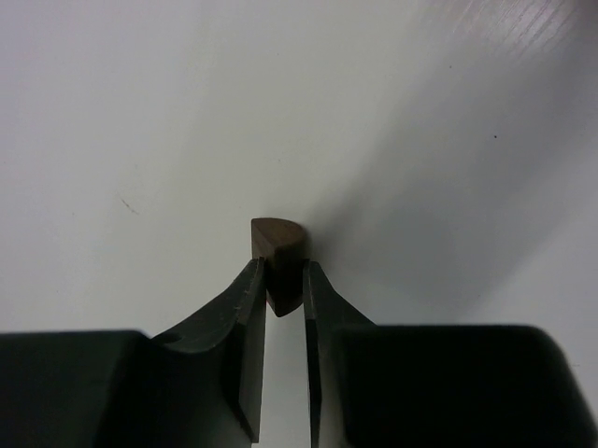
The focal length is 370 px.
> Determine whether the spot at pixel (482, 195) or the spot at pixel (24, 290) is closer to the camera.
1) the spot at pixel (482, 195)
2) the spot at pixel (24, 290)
1
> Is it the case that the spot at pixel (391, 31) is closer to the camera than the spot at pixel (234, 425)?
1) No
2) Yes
1
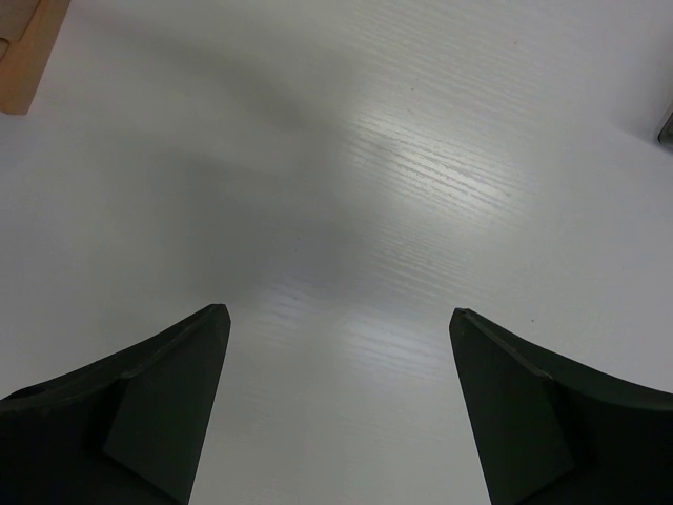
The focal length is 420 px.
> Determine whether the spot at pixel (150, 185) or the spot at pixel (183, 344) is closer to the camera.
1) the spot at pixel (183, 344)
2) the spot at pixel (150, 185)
1
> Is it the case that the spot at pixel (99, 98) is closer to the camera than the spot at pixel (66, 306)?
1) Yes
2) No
1
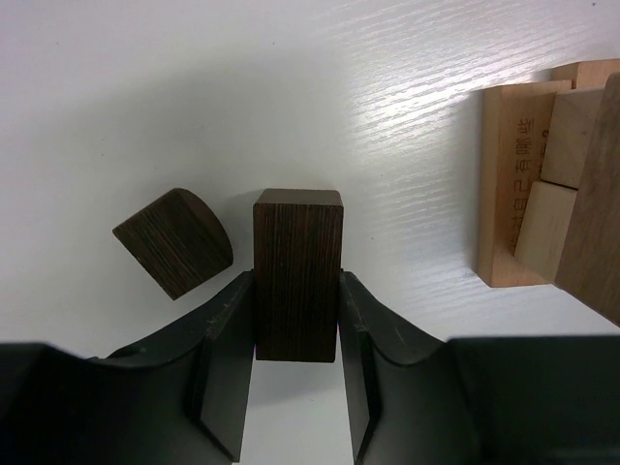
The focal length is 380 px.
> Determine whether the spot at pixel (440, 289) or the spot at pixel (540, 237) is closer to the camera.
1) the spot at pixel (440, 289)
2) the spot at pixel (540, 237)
2
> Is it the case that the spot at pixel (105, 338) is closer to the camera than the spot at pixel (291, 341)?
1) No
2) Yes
1
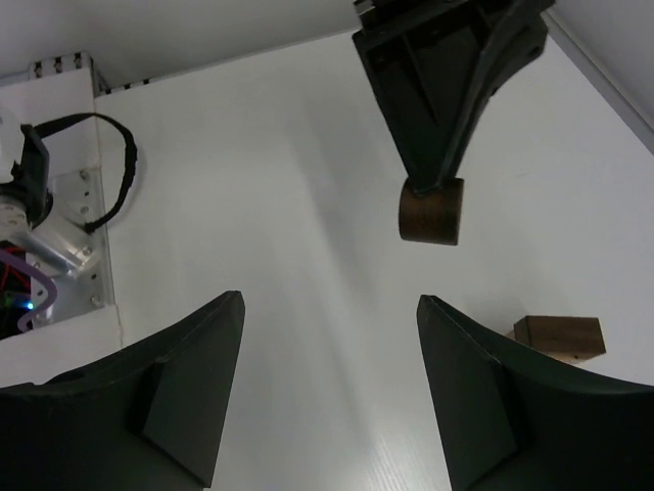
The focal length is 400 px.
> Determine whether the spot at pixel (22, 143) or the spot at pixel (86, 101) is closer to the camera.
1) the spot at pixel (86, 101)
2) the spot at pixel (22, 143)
2
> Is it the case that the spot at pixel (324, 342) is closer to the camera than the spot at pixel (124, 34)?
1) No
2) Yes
2
